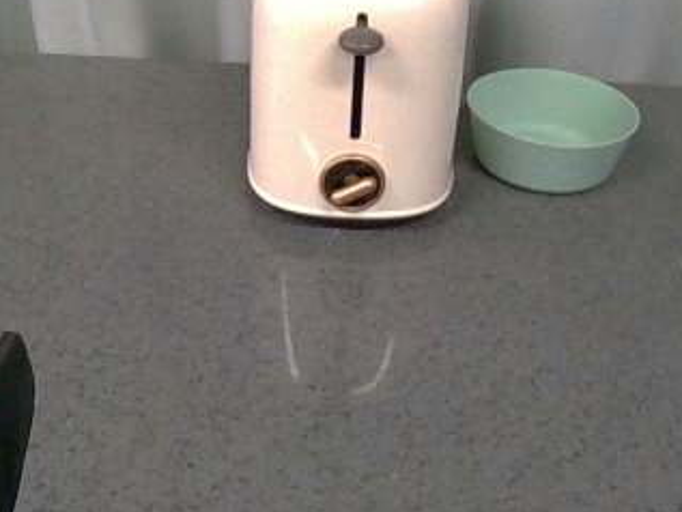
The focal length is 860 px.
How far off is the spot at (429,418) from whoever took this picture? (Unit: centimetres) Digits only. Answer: 42.9
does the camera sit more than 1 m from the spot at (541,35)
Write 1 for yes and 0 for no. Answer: 0
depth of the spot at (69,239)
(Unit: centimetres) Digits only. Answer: 53.5
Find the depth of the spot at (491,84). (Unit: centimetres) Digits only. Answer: 64.8
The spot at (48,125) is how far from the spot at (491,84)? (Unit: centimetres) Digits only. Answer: 34.5
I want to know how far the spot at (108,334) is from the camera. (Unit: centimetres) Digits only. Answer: 46.5
